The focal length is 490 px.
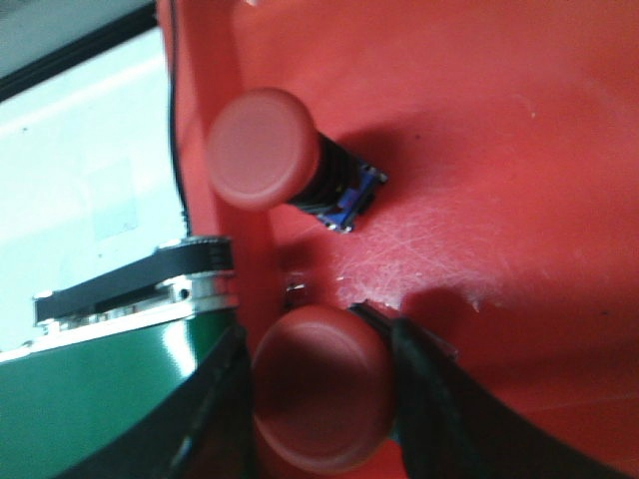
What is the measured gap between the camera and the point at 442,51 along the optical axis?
212 mm

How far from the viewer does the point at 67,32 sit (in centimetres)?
28.2

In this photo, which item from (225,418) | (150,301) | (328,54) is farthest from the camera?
(328,54)

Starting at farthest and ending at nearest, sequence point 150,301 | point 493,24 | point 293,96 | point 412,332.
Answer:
point 493,24 > point 150,301 > point 293,96 > point 412,332

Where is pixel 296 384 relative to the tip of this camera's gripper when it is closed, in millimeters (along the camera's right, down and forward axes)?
(-8, 5, 0)

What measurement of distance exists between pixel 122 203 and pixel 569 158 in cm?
22.1

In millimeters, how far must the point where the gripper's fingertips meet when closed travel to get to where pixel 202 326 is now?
61

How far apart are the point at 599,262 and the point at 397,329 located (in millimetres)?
112

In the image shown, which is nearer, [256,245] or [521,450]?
[521,450]

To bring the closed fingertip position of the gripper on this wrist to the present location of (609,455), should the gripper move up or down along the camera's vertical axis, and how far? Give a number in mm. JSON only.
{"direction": "down", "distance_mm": 44}

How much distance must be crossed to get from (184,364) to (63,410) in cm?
5.3

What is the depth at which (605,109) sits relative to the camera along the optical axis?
7.32 inches

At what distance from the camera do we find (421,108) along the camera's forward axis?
21.1 centimetres

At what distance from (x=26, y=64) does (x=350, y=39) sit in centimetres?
21.3

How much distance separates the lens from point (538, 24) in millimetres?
199

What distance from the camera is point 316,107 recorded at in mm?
230

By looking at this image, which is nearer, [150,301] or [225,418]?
[225,418]

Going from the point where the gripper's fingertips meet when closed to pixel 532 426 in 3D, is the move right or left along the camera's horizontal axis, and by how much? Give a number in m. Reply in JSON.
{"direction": "right", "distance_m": 0.029}

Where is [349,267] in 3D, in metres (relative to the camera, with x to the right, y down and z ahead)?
(0.014, 0.017, 0.212)

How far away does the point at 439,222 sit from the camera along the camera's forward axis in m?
0.201

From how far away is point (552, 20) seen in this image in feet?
0.647

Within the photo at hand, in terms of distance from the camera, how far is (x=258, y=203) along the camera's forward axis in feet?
0.495

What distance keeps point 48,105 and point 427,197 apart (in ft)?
0.799

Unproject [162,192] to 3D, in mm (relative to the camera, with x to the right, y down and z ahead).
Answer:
(-82, -19, 263)

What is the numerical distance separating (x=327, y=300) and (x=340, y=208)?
47 mm

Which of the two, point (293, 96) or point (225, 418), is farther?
point (293, 96)

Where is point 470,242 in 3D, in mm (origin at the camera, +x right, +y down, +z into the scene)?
(61, 6, 196)
